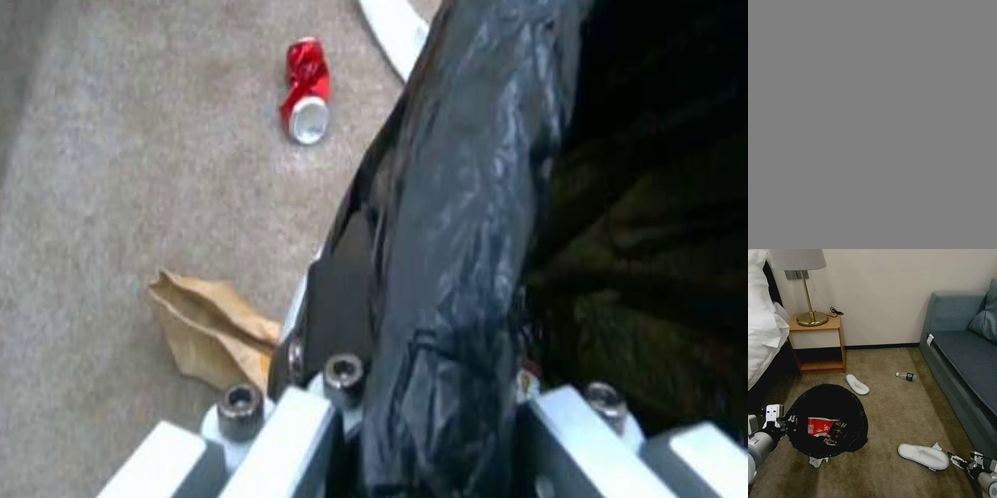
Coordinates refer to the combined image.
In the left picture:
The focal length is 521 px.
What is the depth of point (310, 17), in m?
0.801
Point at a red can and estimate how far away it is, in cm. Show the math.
Position in the image: (303, 91)
Endpoints: (288, 89), (330, 93)
Size in the image = √((330 − 288)² + (93 − 89)²) = 42 px
True size ≈ 5.7 cm
Depth = focal length × true size / size in the image = 521 × 5.7 / 42 = 70.7 cm
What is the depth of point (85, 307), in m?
0.553
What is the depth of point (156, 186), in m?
0.632
